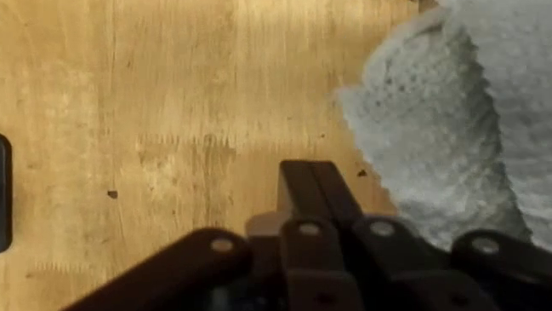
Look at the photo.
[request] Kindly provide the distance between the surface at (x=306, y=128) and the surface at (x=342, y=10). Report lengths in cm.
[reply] roughly 6.5 cm
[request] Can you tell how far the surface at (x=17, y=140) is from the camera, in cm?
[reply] Approximately 37.2 cm.
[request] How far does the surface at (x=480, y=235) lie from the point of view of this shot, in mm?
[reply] The camera is 132 mm from the surface at (x=480, y=235).
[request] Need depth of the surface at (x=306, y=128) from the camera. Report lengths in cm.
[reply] It's about 34.1 cm away.
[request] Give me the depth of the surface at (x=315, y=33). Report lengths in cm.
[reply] It's roughly 33.4 cm from the lens.
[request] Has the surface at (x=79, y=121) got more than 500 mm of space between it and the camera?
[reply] No
